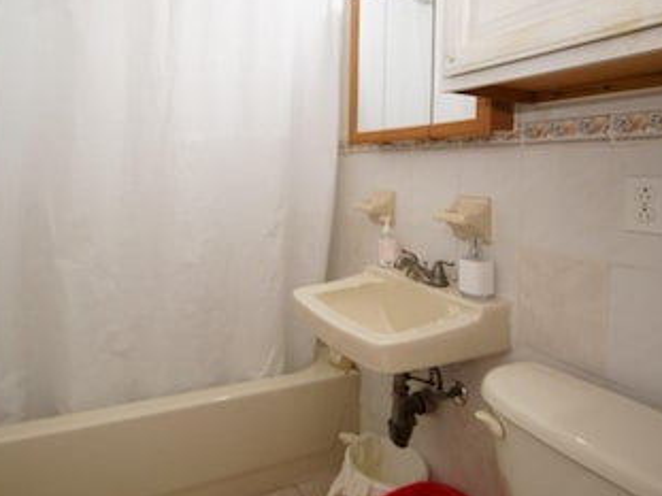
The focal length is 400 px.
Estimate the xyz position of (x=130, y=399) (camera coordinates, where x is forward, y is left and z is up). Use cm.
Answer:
(132, 66, -45)

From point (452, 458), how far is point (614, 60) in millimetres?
1069

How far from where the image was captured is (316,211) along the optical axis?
60.0 inches

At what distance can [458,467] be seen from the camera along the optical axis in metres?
1.28

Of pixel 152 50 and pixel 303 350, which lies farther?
pixel 303 350

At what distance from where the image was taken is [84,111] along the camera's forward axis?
1043 millimetres

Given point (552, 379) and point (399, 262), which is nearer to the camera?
point (552, 379)

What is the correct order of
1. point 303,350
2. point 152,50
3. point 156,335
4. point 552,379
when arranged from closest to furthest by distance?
point 552,379 → point 152,50 → point 156,335 → point 303,350

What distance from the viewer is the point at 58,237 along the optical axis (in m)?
1.10

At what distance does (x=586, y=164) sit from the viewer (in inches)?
34.9

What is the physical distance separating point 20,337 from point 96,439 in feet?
1.21

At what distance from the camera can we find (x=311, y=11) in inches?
52.4

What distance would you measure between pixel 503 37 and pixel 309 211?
3.06 feet

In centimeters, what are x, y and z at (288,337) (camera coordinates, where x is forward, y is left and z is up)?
(160, 20, -29)

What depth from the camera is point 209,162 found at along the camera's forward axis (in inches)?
49.8

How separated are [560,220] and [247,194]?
0.89 meters

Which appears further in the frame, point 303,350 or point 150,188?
point 303,350

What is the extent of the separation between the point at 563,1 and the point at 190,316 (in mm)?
1274

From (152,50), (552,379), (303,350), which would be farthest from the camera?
(303,350)

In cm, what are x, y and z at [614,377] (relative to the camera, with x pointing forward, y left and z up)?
(93, -51, -22)

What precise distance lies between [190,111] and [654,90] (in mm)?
1138

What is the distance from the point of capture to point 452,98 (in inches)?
43.3

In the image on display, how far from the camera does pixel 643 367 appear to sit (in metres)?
0.88
